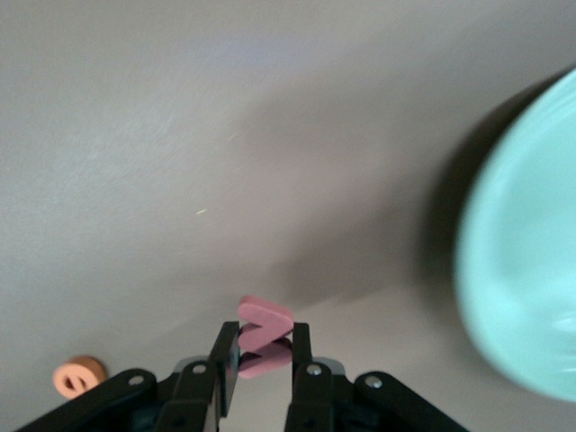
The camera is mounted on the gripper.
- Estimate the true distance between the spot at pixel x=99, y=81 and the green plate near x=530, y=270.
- around 250 mm
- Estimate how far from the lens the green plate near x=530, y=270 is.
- around 193 mm
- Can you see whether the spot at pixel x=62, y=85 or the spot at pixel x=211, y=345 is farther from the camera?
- the spot at pixel x=211, y=345
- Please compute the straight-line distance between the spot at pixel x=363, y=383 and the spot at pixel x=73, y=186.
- around 172 mm
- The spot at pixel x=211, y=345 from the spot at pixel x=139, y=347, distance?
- around 44 mm
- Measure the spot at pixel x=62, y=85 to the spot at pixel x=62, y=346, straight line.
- around 150 mm
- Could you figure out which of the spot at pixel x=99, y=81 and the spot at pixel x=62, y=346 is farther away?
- the spot at pixel x=62, y=346
